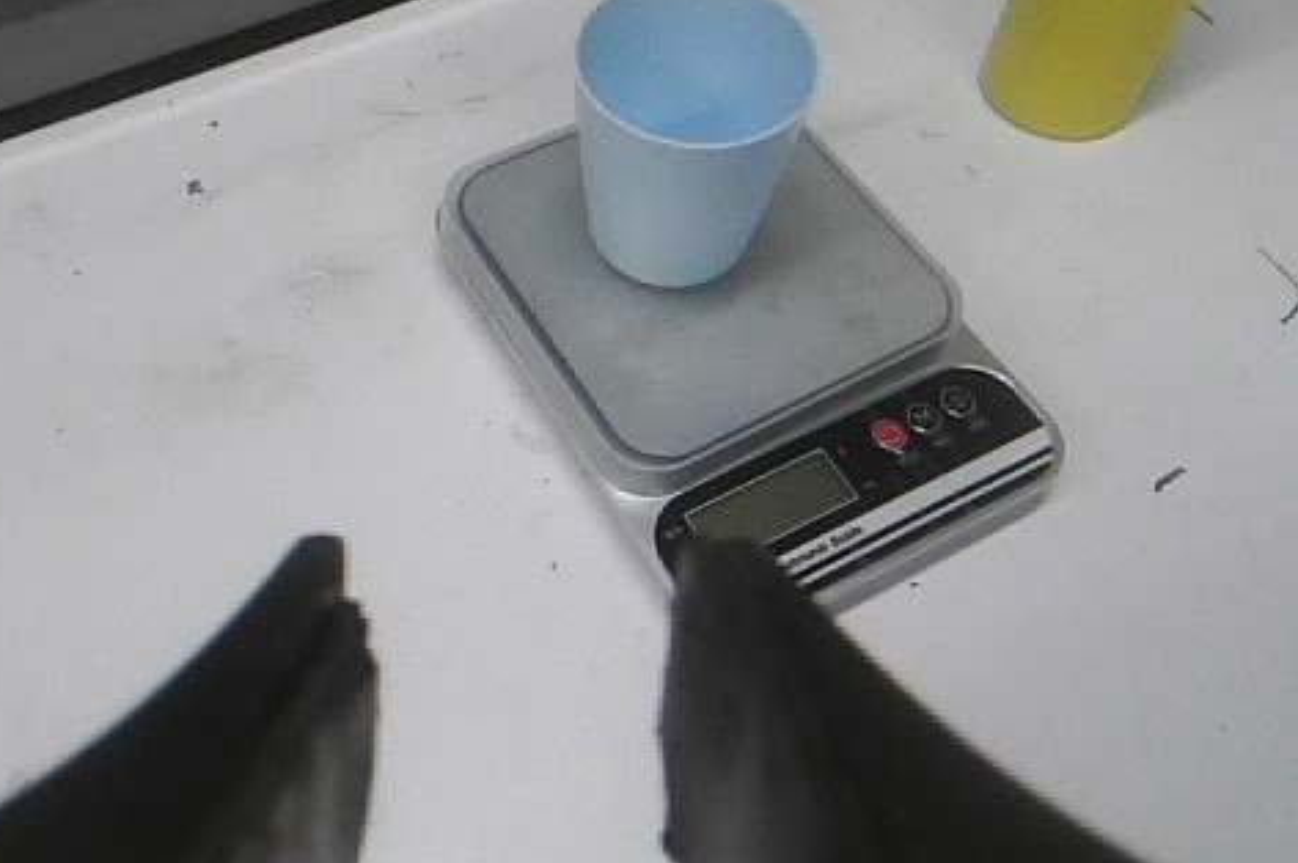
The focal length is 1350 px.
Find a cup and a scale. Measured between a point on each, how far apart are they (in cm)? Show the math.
Cup: pixel (699, 70), depth ≈ 44.0 cm
Scale: pixel (801, 405), depth ≈ 43.7 cm
Offset in the image plane ≈ 11.4 cm
Depth offset = 44.0 - 43.7 = 0.3 cm
Distance = √(offset in the image plane² + depth offset²) = √(11.4² + 0.3²) = 11.4 cm
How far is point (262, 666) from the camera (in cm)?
9.4
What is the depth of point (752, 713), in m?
0.10
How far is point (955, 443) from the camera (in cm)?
44.4
